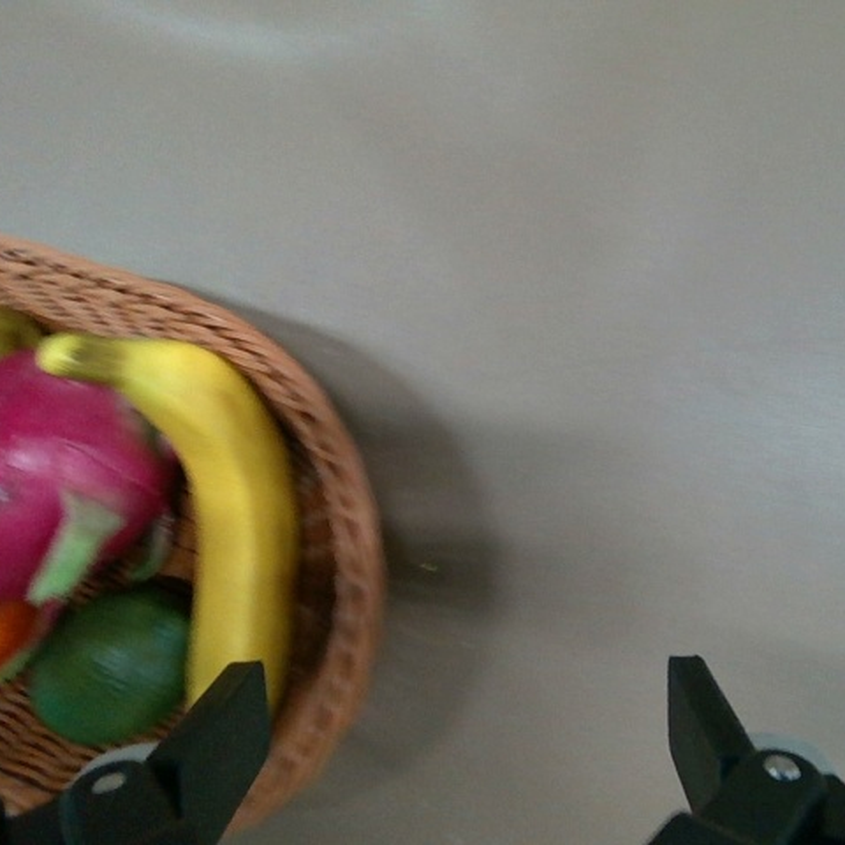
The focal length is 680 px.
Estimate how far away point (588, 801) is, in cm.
32.5
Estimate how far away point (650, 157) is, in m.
0.32
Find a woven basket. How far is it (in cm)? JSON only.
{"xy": [2, 752], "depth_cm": 32.9}
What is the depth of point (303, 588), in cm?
31.5
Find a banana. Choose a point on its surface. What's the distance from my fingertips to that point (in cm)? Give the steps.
Where the fingertips would meet: at (468, 673), depth ≈ 16.4 cm
Banana: at (220, 430), depth ≈ 28.2 cm
Forward = object depth - fingertip depth = 28.2 - 16.4 = 11.8 cm
Right of the fingertips ≈ -11.1 cm
Down from the fingertips ≈ -5.8 cm
Distance = √(forward² + right² + down²) = √(11.8² + (-11.1)² + (-5.8)²) = 17.2 cm
